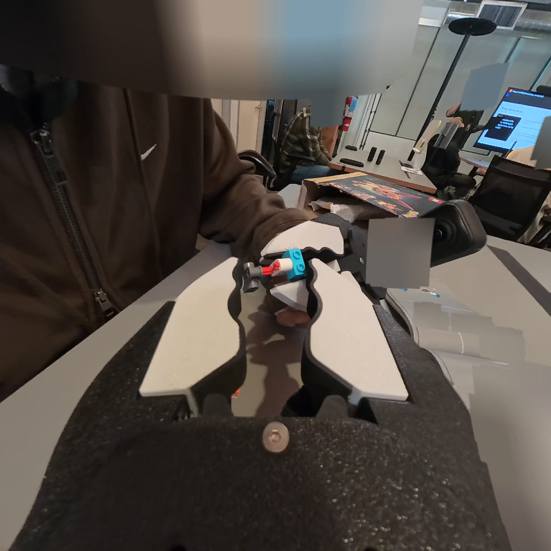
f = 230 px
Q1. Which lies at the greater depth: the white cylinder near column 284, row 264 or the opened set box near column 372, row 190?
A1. The opened set box

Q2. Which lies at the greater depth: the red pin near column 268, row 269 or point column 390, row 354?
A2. The red pin near column 268, row 269

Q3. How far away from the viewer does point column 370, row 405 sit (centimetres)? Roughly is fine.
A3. 6 cm

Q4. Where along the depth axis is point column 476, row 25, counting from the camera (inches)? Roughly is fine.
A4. 84 in

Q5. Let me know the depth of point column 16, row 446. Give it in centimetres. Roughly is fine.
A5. 16 cm

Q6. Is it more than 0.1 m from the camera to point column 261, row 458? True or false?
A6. False

